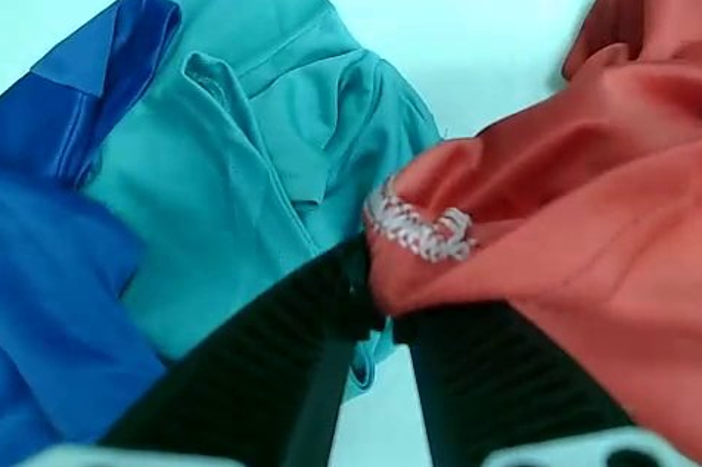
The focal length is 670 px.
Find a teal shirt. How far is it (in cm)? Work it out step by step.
Position in the image: (267, 124)
Endpoints: (131, 226), (339, 22)
Size in pixels = √((339 − 131)² + (226 − 22)²) = 291 px
Real size ≈ 11.8 cm
Distance from the camera = focal length × real size ÷ size in pixels = 670 × 11.8 ÷ 291 = 27.2 cm
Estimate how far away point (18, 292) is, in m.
0.228
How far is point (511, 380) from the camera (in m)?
0.094
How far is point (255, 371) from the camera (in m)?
0.093
